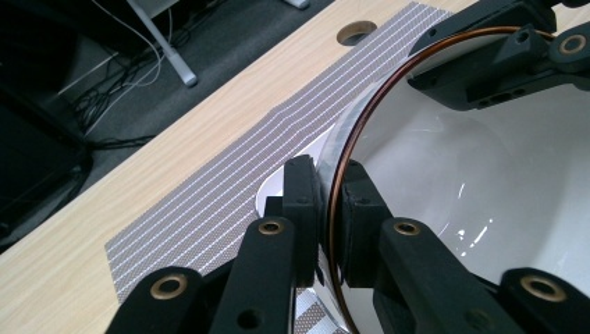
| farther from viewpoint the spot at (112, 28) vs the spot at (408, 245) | The spot at (112, 28) |
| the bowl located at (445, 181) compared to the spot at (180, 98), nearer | The bowl located at (445, 181) |
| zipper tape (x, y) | No zipper tape in this image |
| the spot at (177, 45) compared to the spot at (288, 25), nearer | The spot at (288, 25) |
